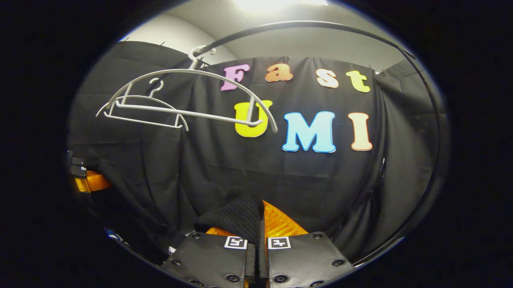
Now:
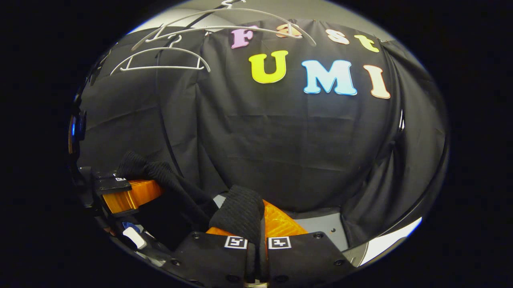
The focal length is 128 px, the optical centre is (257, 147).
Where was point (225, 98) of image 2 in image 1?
[207, 146]
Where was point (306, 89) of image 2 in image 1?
[284, 147]
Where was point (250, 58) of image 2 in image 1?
[235, 106]
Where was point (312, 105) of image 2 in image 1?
[289, 163]
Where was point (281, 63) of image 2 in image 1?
[264, 115]
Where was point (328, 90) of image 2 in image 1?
[306, 148]
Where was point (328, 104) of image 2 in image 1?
[305, 162]
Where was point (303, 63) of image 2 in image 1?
[285, 116]
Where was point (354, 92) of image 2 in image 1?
[332, 149]
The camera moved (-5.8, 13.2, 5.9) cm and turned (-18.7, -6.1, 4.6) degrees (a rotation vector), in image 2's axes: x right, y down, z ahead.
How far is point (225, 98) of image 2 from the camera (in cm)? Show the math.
Same point in image 1: (207, 146)
Lens distortion: too large to triangulate
Depth by eye ~ 91.4 cm
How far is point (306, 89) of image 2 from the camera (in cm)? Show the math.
Same point in image 1: (284, 147)
Lens distortion: too large to triangulate
Depth by eye ~ 69.9 cm
